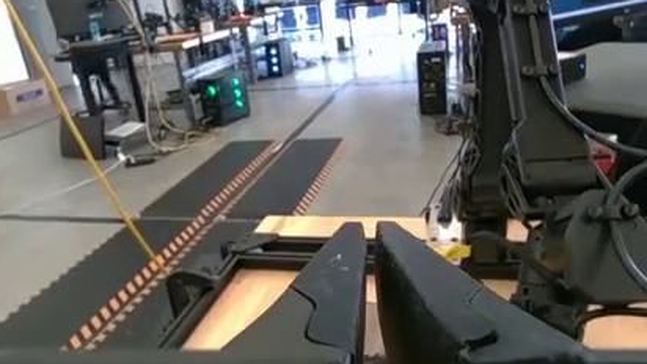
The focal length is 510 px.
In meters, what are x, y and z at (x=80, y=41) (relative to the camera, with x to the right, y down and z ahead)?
(-2.070, -1.200, 4.271)

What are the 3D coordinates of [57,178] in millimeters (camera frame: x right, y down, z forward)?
(-2138, -33, 4062)

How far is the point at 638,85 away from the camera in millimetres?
972

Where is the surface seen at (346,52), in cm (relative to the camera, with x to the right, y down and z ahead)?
(26.7, -153.0, 594.8)

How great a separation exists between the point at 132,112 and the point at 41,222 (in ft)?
6.668

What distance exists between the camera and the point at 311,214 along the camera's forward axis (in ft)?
9.746

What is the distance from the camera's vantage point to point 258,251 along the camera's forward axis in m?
0.803

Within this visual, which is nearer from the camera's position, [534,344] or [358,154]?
[534,344]

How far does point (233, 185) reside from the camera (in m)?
3.502

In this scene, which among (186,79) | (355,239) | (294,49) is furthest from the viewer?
(294,49)

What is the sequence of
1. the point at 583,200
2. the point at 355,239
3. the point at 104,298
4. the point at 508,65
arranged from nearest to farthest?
1. the point at 355,239
2. the point at 583,200
3. the point at 508,65
4. the point at 104,298

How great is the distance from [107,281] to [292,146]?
1.976 m

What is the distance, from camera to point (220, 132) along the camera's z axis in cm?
475.5

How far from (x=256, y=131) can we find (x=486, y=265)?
4.113m

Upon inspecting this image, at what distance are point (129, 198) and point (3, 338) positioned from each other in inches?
57.67

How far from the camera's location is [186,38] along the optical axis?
15.981 ft

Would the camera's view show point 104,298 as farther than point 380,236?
Yes

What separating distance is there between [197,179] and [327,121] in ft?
4.835

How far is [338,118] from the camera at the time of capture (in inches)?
186.61

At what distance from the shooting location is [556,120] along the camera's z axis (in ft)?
1.467

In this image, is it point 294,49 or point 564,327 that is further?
point 294,49

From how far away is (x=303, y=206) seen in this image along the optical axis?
307.5 cm

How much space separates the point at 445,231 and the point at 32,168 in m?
4.478
